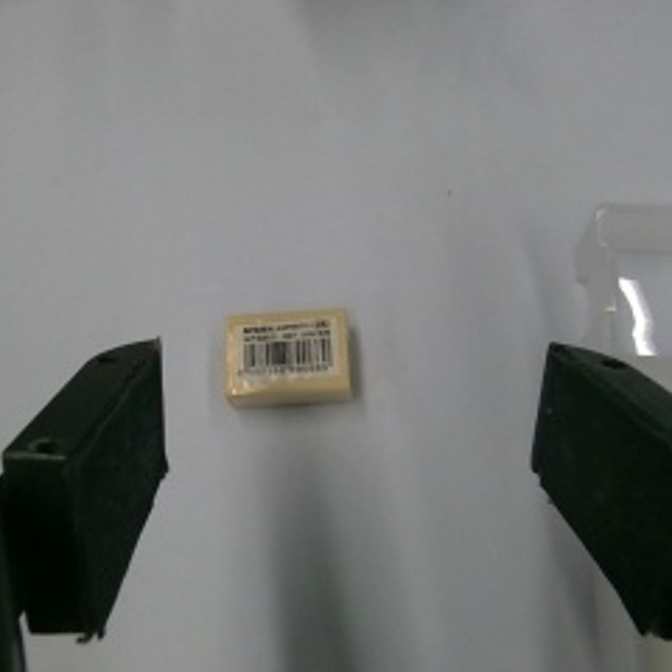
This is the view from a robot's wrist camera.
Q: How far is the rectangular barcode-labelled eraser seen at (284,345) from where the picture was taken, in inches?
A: 6.3 in
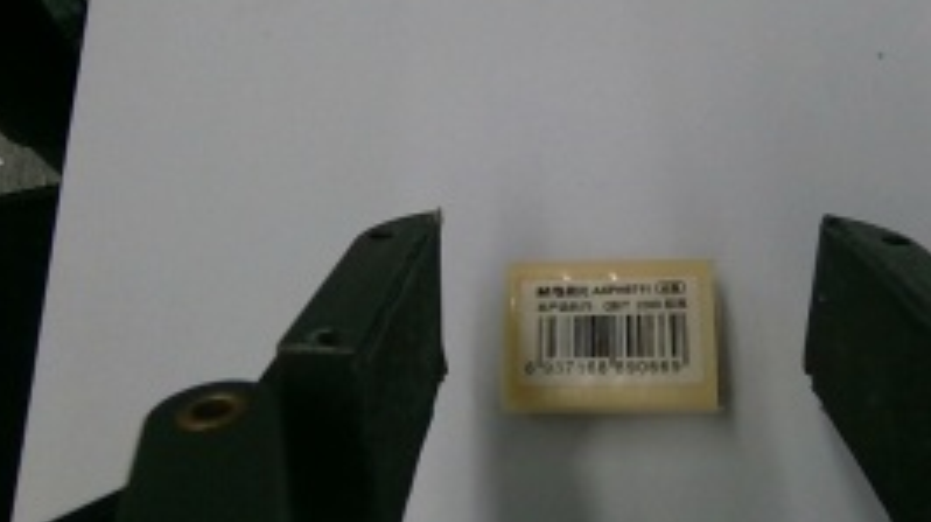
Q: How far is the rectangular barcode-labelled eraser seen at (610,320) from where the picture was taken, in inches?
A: 4.6 in
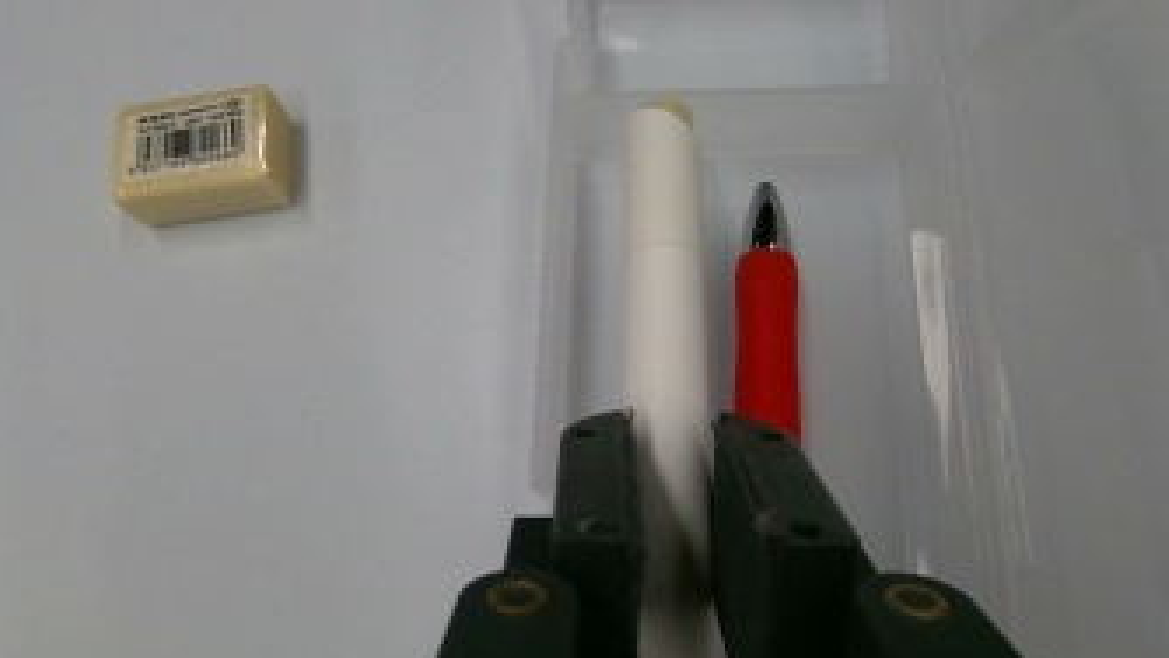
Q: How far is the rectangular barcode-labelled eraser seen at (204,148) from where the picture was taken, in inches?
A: 6.0 in
